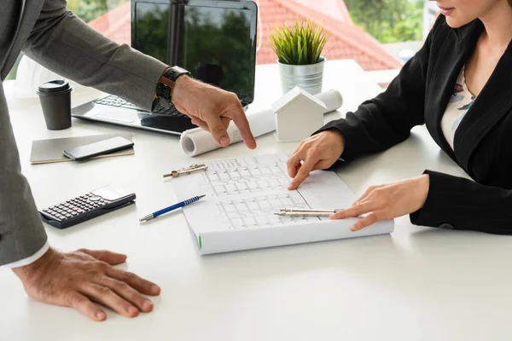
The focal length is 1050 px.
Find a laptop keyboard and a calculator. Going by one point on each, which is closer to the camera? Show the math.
Laptop keyboard: pixel (133, 106), depth ~ 233.3 cm
Calculator: pixel (86, 206), depth ~ 183.1 cm
Depths: 183.1 < 233.3
Answer: calculator
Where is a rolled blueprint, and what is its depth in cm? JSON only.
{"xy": [255, 122], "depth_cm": 217.0}
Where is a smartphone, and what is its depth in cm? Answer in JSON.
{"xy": [98, 148], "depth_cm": 209.2}
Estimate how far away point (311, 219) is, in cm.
174.2
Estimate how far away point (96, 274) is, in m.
1.615
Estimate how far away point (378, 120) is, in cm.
209.2
